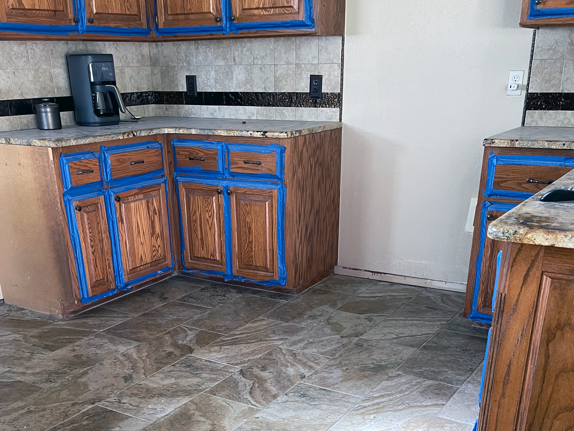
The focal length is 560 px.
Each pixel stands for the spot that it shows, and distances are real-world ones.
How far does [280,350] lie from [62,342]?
3.37 ft

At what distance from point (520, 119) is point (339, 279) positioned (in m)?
1.36

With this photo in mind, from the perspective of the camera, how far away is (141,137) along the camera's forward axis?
9.99 feet

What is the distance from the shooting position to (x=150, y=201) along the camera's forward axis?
3.13 meters

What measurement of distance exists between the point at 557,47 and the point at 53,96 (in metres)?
2.70

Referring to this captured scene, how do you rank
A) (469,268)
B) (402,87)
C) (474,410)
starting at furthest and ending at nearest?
(402,87), (469,268), (474,410)

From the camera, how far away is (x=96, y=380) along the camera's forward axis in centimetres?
225

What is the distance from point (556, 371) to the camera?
1.16 m

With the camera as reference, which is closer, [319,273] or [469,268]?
[469,268]

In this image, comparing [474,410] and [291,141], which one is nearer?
[474,410]

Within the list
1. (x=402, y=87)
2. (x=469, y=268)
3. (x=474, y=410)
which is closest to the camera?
(x=474, y=410)

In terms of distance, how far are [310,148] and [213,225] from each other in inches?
27.7

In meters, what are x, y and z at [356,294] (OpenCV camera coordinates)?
(0.39, 0.45, 3.16)

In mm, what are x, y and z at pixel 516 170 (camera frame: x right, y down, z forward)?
(1002, -195, 2449)

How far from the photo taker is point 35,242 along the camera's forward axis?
279 cm

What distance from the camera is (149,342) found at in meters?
2.58

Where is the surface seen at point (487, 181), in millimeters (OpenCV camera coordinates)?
(896, -151, 2509)

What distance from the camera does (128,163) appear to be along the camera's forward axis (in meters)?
2.96

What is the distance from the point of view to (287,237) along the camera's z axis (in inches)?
118

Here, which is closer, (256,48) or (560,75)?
(560,75)

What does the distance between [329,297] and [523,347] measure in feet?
6.47

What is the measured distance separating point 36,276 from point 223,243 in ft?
3.29

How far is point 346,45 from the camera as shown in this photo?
321 centimetres
